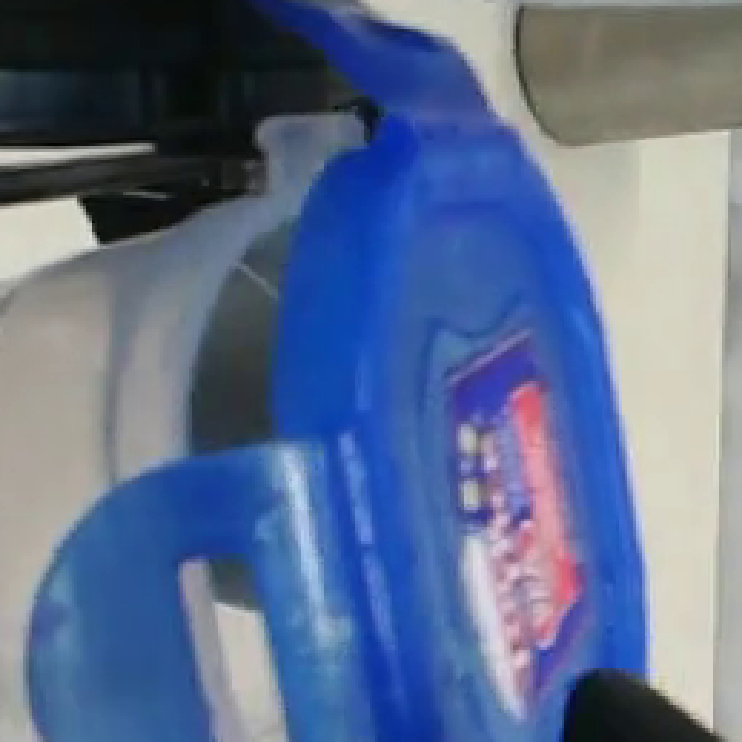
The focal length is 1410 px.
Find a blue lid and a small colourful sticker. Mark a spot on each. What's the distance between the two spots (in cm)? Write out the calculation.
Blue lid: at (434, 534), depth ≈ 12.5 cm
Small colourful sticker: at (522, 562), depth ≈ 14.3 cm
Offset across the image ≈ 1.2 cm
Depth offset = 14.3 - 12.5 = 1.8 cm
Straight-line distance = sqrt(offset across the image^2 + depth offset^2) = sqrt(1.2^2 + 1.8^2) = 2.2 cm
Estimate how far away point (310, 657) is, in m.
0.112
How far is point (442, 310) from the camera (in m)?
0.133
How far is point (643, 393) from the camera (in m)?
0.565
